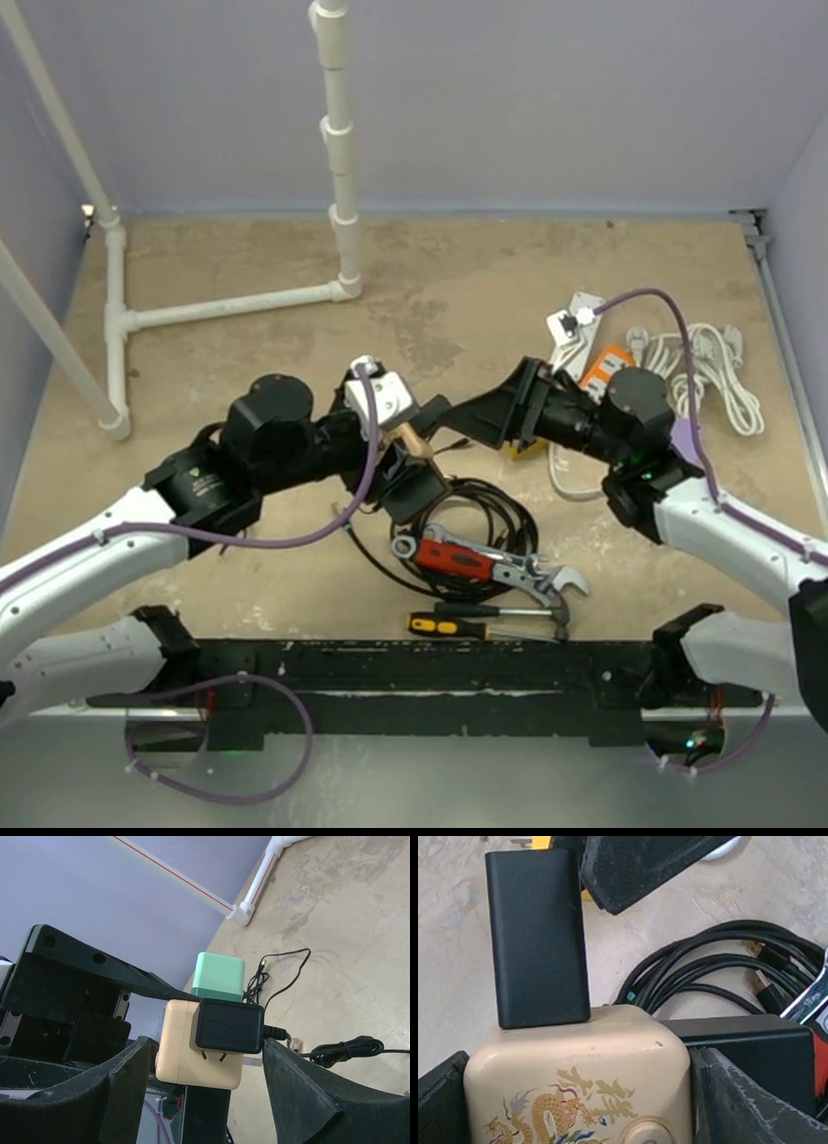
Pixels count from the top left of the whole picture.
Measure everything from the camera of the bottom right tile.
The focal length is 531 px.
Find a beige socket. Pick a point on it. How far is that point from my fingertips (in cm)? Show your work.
Where the fingertips would meet: pixel (590, 1057), depth ≈ 14.8 cm
Beige socket: pixel (578, 1138), depth ≈ 12.5 cm
Ahead = object depth − fingertip depth = 12.5 − 14.8 = -2.3 cm
Right of the fingertips ≈ -0.2 cm
Down from the fingertips ≈ 1.6 cm
Distance = √(ahead² + right² + down²) = √((-2.3)² + (-0.2)² + 1.6²) = 2.8 cm
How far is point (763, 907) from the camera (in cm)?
38.3
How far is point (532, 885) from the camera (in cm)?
14.2
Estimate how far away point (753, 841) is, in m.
0.404
